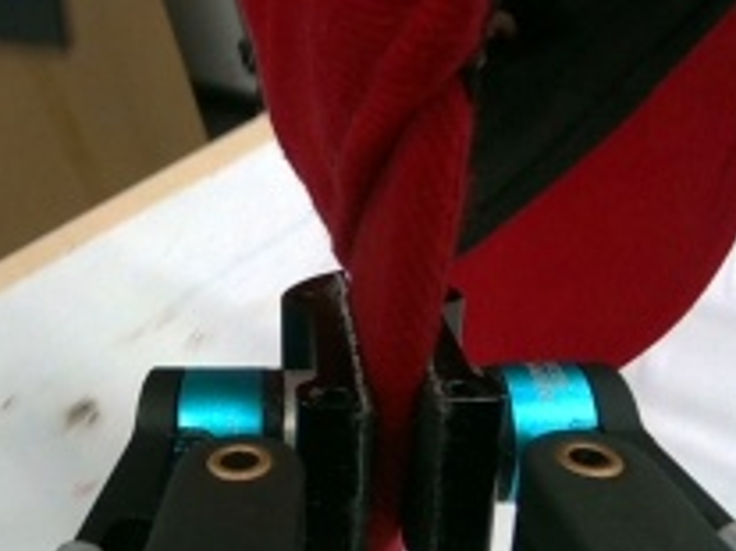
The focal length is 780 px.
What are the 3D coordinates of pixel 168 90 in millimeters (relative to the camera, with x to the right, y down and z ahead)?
(-521, -481, 1990)

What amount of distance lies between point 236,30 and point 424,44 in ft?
7.361

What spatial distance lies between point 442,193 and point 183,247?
0.453m

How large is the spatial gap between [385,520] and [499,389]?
0.022 m

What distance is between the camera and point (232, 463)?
0.226 ft

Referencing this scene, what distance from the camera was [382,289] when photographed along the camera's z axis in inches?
3.32

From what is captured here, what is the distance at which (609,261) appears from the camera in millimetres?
178

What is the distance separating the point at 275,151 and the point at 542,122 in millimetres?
497

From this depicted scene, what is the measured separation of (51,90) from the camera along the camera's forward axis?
1.786m

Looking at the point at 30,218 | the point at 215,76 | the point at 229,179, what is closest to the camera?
the point at 229,179

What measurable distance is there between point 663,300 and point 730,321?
0.631ft

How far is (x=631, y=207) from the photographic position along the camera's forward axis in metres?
0.171

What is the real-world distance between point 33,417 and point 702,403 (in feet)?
1.033

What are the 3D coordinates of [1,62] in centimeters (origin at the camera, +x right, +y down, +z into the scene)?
(-83.0, -48.5, 169.0)

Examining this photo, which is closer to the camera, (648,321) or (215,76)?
(648,321)

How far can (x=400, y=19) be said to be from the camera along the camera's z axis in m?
0.073

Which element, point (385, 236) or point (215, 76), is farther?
point (215, 76)

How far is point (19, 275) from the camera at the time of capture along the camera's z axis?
56.0 centimetres

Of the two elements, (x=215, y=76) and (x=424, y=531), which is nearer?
(x=424, y=531)

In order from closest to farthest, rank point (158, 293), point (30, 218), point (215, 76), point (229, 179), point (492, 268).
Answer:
point (492, 268)
point (158, 293)
point (229, 179)
point (30, 218)
point (215, 76)

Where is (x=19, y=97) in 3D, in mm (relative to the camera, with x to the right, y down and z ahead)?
(-815, -417, 1746)

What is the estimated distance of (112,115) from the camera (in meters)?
1.904

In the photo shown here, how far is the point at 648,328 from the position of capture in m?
0.190
